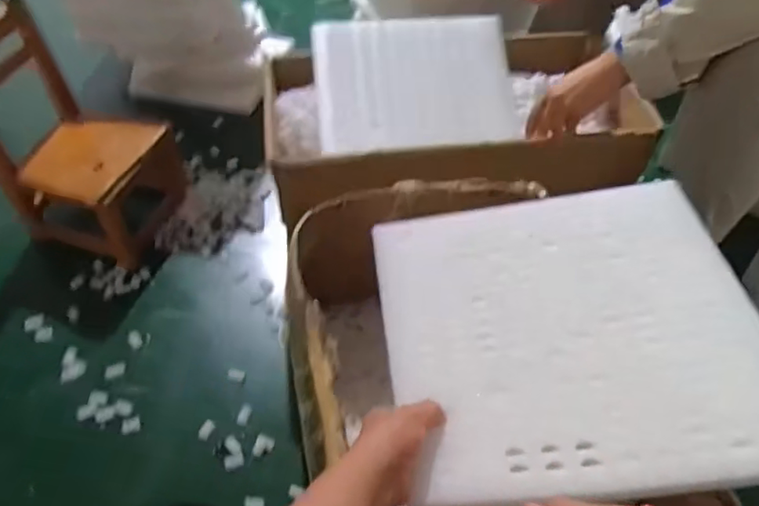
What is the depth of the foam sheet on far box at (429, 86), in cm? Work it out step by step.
Opposite edges: (316, 90), (508, 74)
Real size ≈ 34.3 cm
Apparent size = √((508 - 316)² + (90 - 74)²) = 193 px
Focal length ≈ 600 px
Depth = focal length × real size / apparent size = 600 × 34.3 / 193 = 106.6 cm
